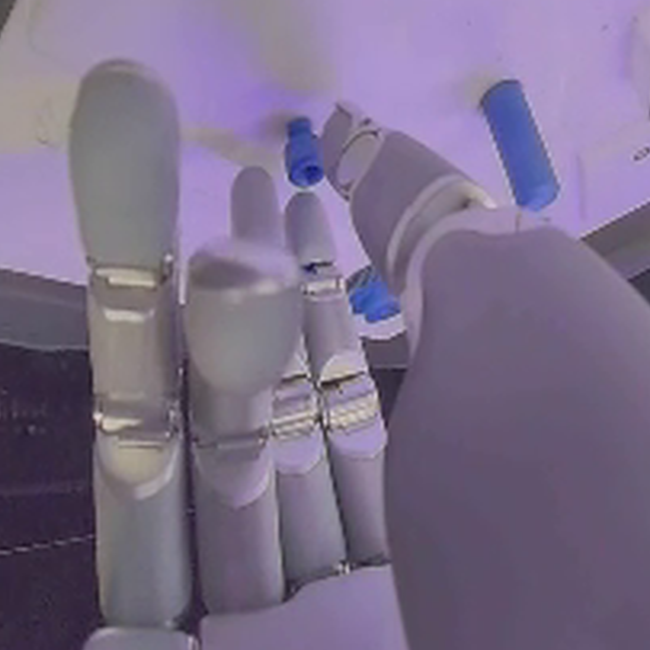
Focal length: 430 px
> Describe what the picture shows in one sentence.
A grey robotic hand with jointed fingers reaches over a pale, purple-tinted surface with a few blue parts on it.
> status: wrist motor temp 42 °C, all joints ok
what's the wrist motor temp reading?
The wrist motor is at 42 °C.
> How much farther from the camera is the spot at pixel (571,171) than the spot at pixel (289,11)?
Roughly 111 mm
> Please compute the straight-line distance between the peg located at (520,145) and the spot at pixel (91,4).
Roughly 137 mm
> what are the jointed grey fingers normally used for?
They're used for gripping and handling objects.
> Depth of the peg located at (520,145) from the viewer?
Roughly 133 mm
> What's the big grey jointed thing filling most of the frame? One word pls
Hand
